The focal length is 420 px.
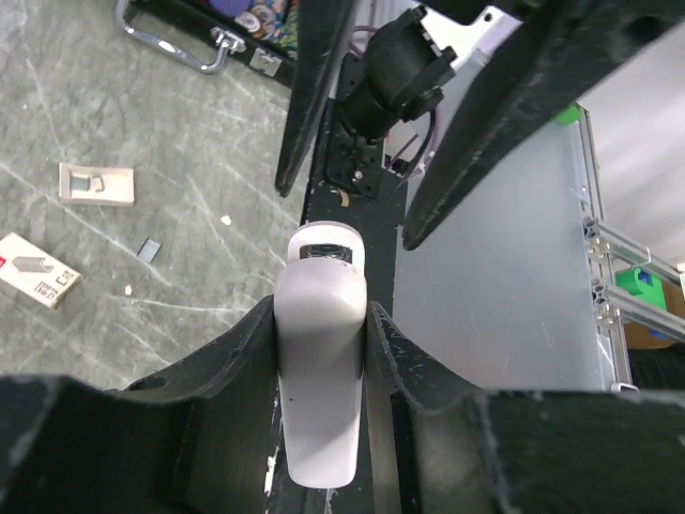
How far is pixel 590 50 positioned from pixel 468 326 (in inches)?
17.62

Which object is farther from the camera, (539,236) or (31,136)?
(539,236)

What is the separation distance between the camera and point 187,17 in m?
0.416

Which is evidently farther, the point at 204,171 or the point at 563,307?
the point at 563,307

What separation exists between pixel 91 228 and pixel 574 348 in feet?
2.036

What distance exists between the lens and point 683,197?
1137 mm

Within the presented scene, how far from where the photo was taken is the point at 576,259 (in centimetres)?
67.6

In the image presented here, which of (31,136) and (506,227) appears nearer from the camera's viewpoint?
(31,136)

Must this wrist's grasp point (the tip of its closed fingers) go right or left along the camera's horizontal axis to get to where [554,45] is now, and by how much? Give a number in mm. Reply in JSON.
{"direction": "right", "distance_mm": 52}

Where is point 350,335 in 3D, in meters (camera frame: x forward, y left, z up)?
(0.126, -0.003, -0.023)

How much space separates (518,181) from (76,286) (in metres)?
0.607

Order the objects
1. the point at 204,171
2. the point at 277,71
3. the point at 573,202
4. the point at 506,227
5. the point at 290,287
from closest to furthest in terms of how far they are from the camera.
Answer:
the point at 290,287, the point at 204,171, the point at 277,71, the point at 506,227, the point at 573,202

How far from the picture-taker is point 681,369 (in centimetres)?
84.9

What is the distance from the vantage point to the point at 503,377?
1.678 ft

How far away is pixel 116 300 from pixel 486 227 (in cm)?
46.3

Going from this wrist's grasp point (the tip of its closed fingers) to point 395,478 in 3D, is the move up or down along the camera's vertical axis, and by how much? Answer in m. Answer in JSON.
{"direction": "down", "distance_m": 0.018}

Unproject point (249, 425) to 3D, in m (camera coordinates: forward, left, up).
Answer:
(0.097, 0.021, -0.039)

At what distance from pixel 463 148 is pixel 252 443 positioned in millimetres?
93

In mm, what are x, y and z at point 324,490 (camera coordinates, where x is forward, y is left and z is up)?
(359, 14, -200)

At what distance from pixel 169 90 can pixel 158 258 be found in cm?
17.2

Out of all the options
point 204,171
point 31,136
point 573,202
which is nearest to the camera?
point 31,136

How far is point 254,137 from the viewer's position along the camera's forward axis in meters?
0.437

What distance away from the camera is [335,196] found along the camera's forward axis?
0.464 metres

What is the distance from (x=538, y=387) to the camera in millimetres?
539

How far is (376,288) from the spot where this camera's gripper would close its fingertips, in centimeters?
30.6

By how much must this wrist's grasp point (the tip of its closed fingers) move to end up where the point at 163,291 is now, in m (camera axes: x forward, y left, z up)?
(0.198, 0.142, -0.009)

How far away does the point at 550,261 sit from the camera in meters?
0.636
